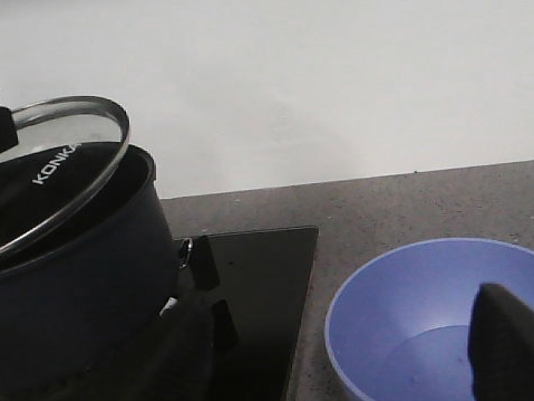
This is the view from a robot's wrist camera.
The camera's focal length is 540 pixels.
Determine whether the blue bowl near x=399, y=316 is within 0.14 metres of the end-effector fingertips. no
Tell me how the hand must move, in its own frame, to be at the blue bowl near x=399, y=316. 0.040 metres right; 0.151 metres down; 0.220 metres forward
